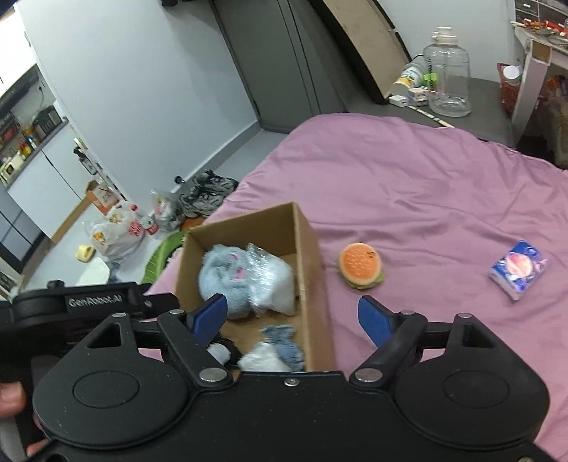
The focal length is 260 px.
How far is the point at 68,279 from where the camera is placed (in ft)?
4.152

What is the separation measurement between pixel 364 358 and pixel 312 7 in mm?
733

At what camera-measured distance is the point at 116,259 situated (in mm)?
1155

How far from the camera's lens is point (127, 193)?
110.2cm

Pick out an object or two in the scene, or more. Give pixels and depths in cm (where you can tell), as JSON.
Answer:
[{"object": "pink bed", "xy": [426, 185], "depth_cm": 35.7}, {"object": "blue tissue pack", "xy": [520, 270]}, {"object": "clear jug", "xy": [449, 75]}, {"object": "burger plush", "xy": [360, 265], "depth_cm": 29.3}, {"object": "open cardboard box", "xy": [312, 263]}, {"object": "grey plush rabbit", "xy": [222, 279], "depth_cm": 28.8}]

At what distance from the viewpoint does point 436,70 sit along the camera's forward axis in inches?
17.86

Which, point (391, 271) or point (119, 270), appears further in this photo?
point (119, 270)

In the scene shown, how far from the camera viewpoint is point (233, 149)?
148.3 cm

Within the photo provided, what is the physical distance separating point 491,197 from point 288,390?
40.2 cm

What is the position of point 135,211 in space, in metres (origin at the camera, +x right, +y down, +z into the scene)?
(-0.729, -0.106, 1.084)

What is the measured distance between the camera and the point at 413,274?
0.289 metres

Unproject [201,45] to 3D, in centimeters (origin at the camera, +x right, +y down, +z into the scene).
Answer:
(-47.1, -98.0, 106.4)

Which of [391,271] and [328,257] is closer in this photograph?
[391,271]

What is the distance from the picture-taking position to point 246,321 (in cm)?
31.5

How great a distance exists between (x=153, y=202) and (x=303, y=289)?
44.64 inches

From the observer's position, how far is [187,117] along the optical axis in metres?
1.201

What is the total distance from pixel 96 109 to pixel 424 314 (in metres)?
1.314

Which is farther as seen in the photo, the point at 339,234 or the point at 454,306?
the point at 339,234
